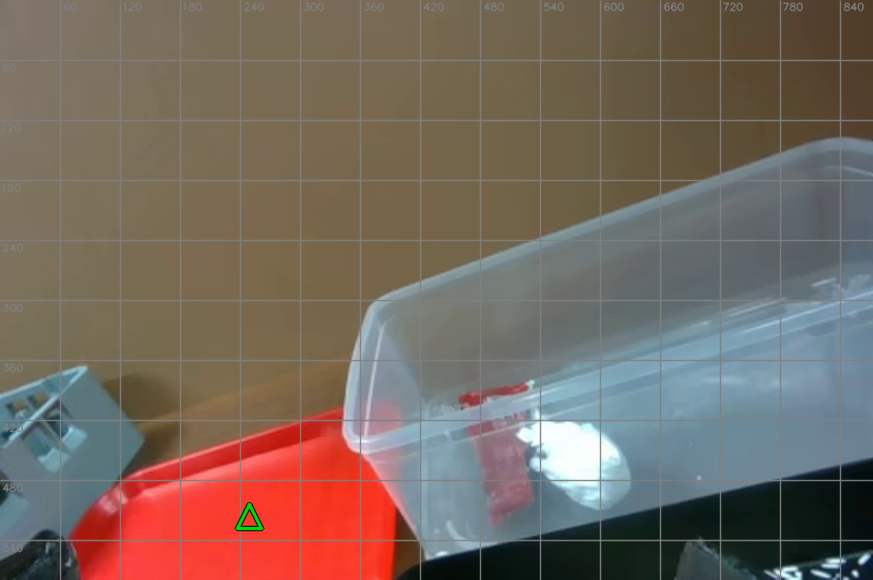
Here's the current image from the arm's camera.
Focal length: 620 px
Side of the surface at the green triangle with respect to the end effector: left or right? left
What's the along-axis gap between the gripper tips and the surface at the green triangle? 290 mm
